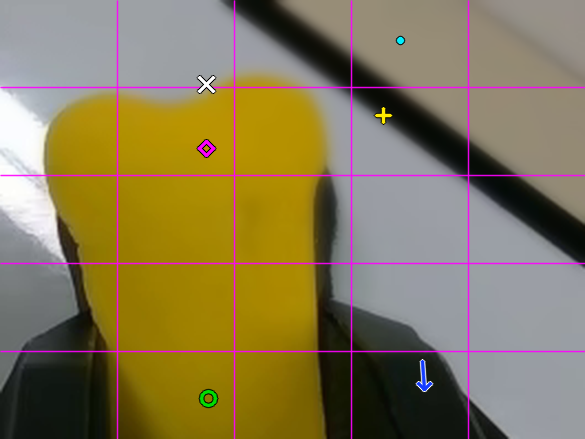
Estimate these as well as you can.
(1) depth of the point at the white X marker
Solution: Approx. 124 mm.
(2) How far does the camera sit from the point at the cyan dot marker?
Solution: Approx. 132 mm.
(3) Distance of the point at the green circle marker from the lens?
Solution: Approx. 91 mm.
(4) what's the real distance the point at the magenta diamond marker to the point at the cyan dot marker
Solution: Approx. 45 mm.
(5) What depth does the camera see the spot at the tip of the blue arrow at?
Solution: Approx. 79 mm.
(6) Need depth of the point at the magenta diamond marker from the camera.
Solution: Approx. 99 mm.
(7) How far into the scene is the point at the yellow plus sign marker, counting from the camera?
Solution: Approx. 127 mm.
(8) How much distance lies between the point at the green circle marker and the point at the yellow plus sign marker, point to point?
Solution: Approx. 53 mm.
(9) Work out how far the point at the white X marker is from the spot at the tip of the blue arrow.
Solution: Approx. 61 mm.
